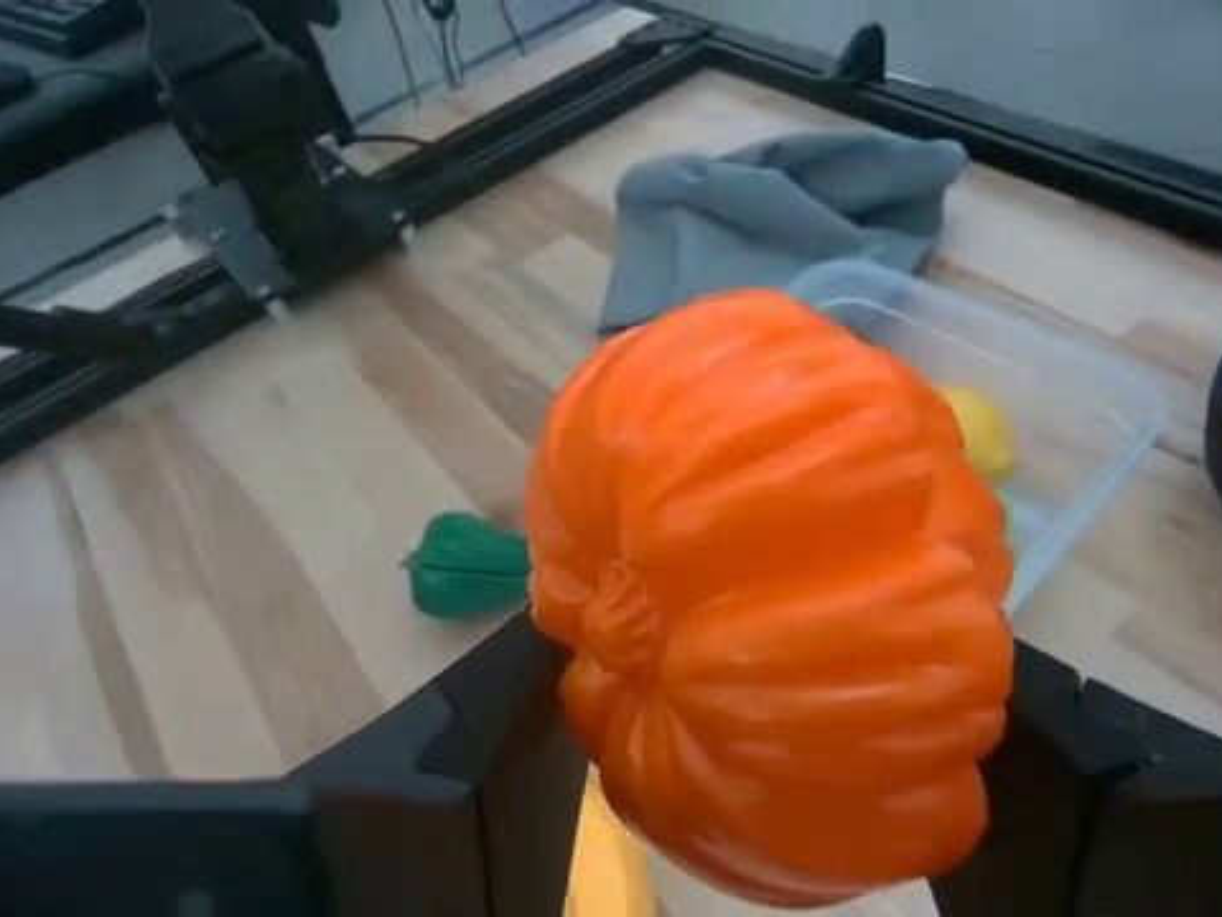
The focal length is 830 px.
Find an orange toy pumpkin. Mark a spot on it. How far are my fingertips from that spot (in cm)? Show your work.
Where the fingertips would meet: at (731, 605), depth ≈ 10.9 cm
Orange toy pumpkin: at (775, 564), depth ≈ 6.8 cm
Ahead = object depth - fingertip depth = 6.8 - 10.9 = -4.1 cm
Right of the fingertips ≈ 0.0 cm
Down from the fingertips ≈ -1.0 cm
Total distance = sqrt(ahead^2 + right^2 + down^2) = sqrt((-4.1)^2 + 0.0^2 + (-1.0)^2) = 4.2 cm
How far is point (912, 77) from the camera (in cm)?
242.7
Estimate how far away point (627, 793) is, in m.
0.076
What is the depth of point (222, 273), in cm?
59.8
